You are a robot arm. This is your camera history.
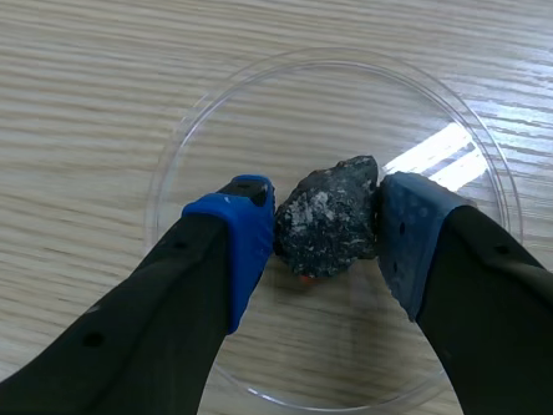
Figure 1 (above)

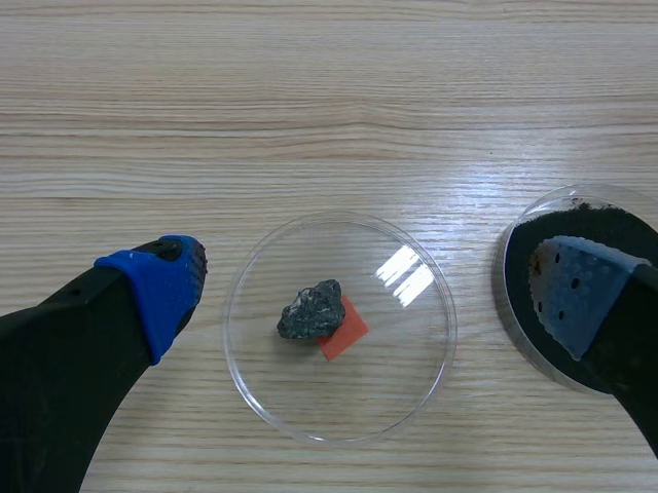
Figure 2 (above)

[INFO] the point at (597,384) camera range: 16 centimeters.
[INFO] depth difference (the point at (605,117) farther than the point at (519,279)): 3 centimeters.
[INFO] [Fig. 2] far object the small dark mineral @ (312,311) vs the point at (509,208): The point at (509,208).
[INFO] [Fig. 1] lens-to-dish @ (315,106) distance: 14 centimeters.
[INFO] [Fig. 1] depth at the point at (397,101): 14 centimeters.
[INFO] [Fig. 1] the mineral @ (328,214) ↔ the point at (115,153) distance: 6 centimeters.
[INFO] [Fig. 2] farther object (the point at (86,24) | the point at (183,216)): The point at (86,24).
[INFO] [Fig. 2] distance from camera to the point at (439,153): 20 centimeters.
